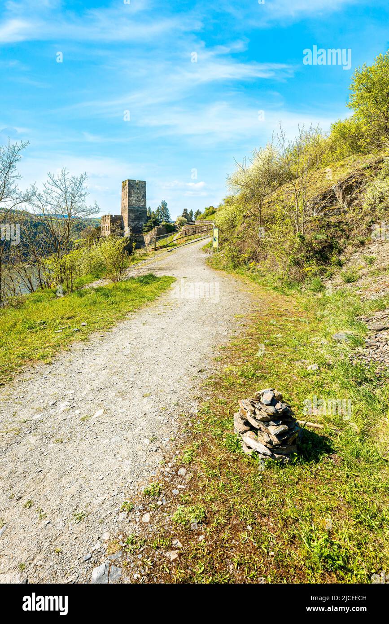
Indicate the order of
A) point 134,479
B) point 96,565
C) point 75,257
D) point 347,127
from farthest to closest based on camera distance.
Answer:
1. point 347,127
2. point 75,257
3. point 134,479
4. point 96,565

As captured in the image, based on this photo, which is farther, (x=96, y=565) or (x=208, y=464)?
(x=208, y=464)

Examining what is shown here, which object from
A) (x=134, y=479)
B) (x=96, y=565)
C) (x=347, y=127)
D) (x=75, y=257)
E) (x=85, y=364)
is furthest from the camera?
(x=347, y=127)

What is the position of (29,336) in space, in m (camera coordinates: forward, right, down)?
(8.06, -4.95, 0.72)

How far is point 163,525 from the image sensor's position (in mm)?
2814

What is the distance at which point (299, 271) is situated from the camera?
1349 centimetres

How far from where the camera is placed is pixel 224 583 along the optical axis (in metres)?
2.33

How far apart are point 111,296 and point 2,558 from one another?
10.5m

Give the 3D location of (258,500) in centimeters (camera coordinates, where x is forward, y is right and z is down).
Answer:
(303, 72, 212)

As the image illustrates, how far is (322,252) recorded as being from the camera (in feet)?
44.6

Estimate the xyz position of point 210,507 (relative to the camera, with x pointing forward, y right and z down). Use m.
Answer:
(2.98, 0.18, 2.16)

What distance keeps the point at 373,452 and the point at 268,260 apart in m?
14.8

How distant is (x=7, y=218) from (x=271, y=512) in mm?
16658

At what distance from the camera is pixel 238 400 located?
4.89 metres

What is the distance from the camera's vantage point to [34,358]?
265 inches

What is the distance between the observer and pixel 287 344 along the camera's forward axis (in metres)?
7.06

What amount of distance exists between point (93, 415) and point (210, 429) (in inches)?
80.1

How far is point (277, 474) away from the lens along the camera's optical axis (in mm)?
3328

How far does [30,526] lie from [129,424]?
1.78 m

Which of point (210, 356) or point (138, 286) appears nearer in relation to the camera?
point (210, 356)

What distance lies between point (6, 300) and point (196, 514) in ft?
53.3

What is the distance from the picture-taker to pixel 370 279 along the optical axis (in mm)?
10297

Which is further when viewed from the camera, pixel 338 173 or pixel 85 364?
pixel 338 173
